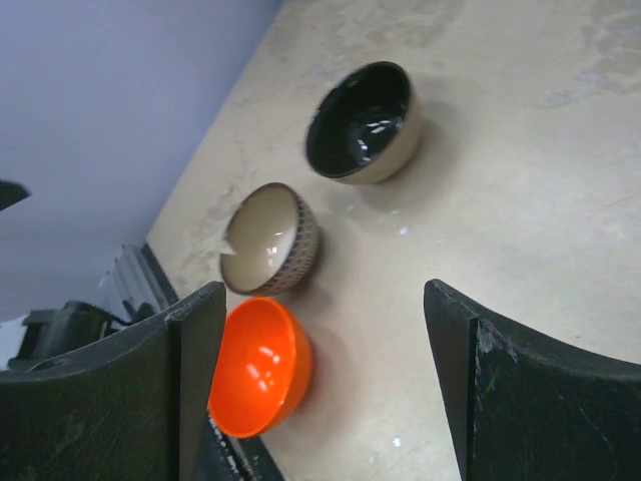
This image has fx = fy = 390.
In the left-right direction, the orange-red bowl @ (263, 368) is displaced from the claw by 6 cm left.
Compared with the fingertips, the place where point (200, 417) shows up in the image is lower.
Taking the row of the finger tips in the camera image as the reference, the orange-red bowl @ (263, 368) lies below it.
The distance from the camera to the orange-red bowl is 36 cm.
